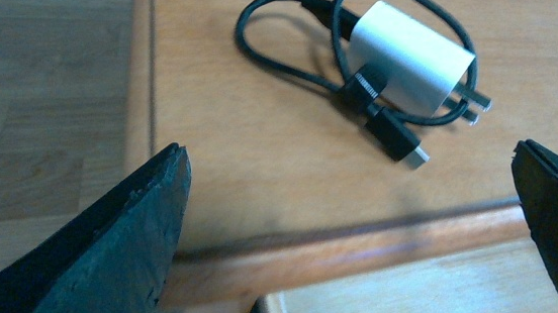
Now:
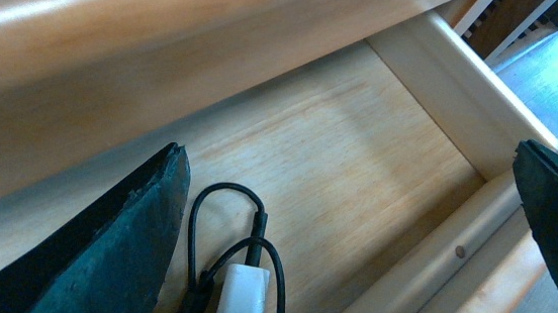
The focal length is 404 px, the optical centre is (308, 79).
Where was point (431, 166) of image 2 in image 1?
out of view
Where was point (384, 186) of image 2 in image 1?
out of view
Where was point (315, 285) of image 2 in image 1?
out of view
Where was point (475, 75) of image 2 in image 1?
out of view
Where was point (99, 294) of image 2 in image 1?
on the gripper
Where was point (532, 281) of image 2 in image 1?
out of view
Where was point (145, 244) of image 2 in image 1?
on the gripper
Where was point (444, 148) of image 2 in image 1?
out of view
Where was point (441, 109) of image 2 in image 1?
out of view
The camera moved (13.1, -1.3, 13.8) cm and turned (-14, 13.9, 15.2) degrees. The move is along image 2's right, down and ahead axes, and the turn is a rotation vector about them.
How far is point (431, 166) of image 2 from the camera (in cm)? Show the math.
Match in image 1: out of view, so can't triangulate
Depth ~ 31.0 cm
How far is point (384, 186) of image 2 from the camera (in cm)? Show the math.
Match in image 1: out of view, so can't triangulate
Depth ~ 29.2 cm
